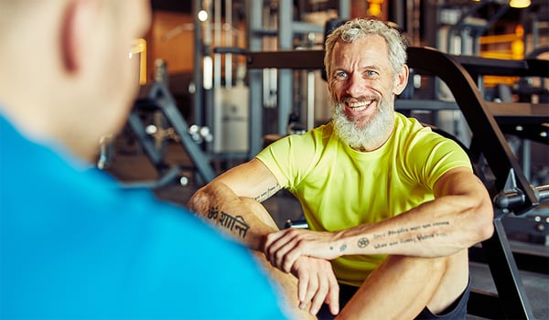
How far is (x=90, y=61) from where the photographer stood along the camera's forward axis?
388 mm

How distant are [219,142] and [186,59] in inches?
316

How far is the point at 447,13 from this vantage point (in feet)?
20.9

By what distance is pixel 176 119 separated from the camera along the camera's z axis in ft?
16.4

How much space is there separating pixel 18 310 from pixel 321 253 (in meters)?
1.12

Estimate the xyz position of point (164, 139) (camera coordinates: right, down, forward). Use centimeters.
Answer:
(-107, -20, 705)

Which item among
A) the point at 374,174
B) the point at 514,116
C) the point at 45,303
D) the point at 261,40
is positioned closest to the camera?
the point at 45,303

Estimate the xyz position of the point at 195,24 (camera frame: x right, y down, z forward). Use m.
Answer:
(-0.66, -1.13, 6.01)

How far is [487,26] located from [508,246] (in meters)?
3.71

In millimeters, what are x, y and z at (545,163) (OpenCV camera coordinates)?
(2271, 27, 6078)

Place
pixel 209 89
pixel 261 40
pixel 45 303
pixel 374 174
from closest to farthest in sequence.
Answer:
pixel 45 303 → pixel 374 174 → pixel 261 40 → pixel 209 89

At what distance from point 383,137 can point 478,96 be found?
49cm

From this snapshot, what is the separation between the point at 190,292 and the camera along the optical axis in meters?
0.39

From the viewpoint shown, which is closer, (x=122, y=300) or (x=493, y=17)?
(x=122, y=300)

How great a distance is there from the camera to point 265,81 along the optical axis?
621 cm

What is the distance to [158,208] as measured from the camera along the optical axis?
40 cm

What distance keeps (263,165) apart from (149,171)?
5.22m

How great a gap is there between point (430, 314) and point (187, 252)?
1389 mm

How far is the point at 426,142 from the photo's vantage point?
5.88 feet

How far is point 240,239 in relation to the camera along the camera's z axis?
61.6 inches

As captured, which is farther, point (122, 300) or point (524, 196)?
point (524, 196)

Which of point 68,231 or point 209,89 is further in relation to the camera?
point 209,89

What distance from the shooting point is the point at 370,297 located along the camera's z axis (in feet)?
5.24
